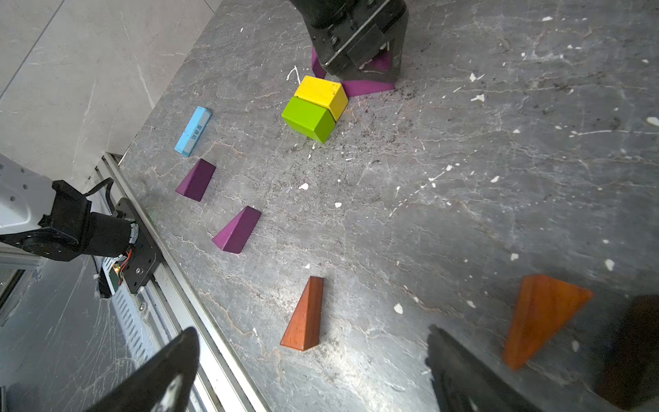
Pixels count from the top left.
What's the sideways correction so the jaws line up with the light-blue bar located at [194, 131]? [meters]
Around 0.220m to the left.
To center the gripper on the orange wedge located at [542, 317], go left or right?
Should be right.
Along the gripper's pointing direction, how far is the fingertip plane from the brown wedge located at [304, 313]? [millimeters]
Close to 83mm.
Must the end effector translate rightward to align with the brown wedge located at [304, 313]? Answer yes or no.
No.
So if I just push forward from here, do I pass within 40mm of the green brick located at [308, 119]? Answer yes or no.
No.
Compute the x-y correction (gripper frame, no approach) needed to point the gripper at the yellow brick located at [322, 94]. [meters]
Move 0.003m to the right and 0.076m up.
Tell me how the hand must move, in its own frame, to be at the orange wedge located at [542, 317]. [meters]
Move the gripper 0.138m to the right, 0.033m down and 0.037m forward.
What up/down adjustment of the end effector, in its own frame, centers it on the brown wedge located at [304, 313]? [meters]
The TCP, moving up or down in the gripper's own frame to center on the brown wedge located at [304, 313], needs to go 0.086m down.
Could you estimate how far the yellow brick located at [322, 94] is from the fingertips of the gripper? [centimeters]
Distance is 25.0cm.
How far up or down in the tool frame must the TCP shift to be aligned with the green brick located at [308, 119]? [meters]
For the arm to point straight at the green brick located at [308, 119], its up/down shift in the gripper frame is 0.052m up.
